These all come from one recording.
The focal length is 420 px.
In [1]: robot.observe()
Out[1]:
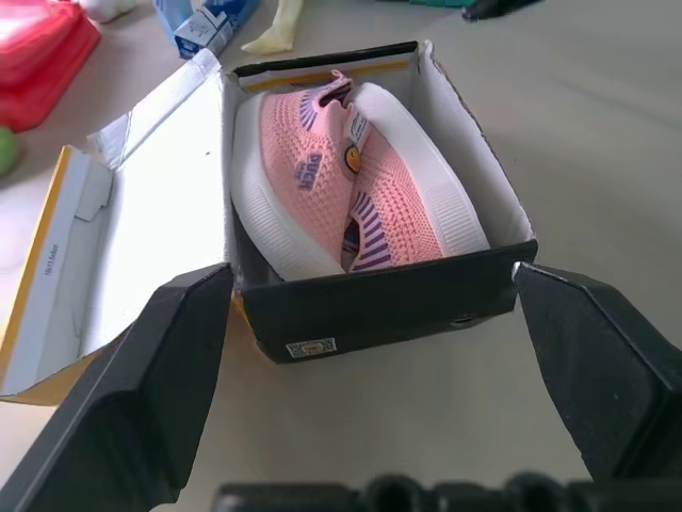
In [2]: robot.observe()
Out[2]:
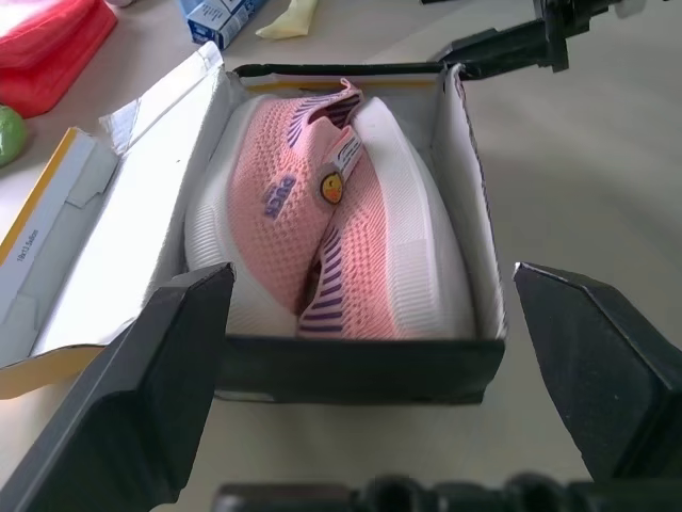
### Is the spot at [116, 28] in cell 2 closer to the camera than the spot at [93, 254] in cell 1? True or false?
false

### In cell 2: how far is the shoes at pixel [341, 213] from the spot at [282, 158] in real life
~3.9 centimetres

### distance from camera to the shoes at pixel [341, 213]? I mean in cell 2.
~18.6 centimetres

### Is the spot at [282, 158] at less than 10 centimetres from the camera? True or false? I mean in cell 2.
false

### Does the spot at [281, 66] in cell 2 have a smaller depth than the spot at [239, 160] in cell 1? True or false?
false

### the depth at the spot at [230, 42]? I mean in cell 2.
~40.2 centimetres

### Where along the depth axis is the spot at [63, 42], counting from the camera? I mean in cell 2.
~37.5 centimetres

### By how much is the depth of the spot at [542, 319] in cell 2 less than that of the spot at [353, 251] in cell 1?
11.0 centimetres

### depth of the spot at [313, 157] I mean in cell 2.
~18.6 centimetres

